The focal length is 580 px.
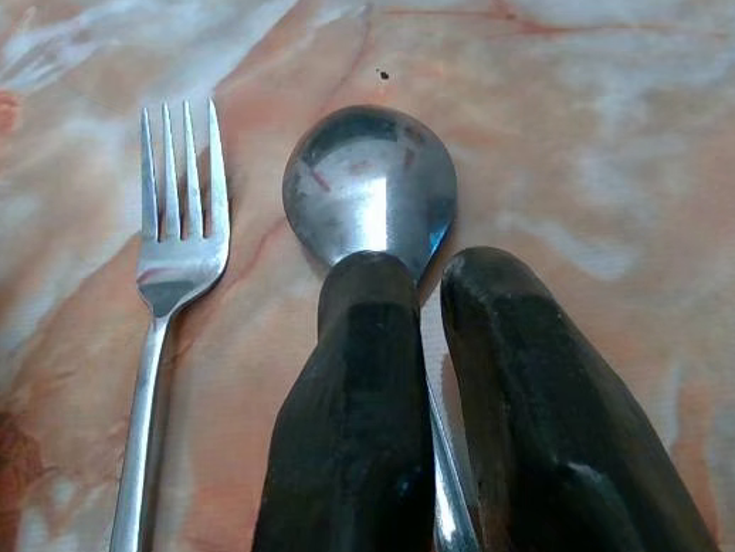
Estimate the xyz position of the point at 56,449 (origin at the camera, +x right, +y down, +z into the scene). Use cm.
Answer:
(-6.7, 3.7, 12.4)

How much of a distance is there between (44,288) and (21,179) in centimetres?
3.9

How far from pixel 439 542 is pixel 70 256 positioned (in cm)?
11.0

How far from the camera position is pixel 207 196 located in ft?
0.474

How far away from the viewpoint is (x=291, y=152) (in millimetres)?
150

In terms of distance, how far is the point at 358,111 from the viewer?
0.149 meters

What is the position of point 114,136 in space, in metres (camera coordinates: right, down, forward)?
(-0.072, -0.040, 0.161)

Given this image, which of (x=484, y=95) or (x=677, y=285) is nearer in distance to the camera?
(x=677, y=285)

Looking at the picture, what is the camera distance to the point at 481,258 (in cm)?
10.2

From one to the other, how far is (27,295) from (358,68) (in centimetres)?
10.6

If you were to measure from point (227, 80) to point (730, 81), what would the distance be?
0.440 ft

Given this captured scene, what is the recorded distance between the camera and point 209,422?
0.122 meters

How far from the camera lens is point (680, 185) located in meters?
0.134

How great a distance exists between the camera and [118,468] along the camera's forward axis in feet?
0.392

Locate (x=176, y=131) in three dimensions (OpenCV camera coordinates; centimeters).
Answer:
(-5.3, -4.0, 15.7)

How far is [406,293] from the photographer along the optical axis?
9.2cm

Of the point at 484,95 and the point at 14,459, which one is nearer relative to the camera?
the point at 14,459

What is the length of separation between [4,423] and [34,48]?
0.411 ft

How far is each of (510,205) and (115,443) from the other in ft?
0.336

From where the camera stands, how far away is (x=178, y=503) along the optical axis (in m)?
0.116

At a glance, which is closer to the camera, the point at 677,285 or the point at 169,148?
the point at 677,285
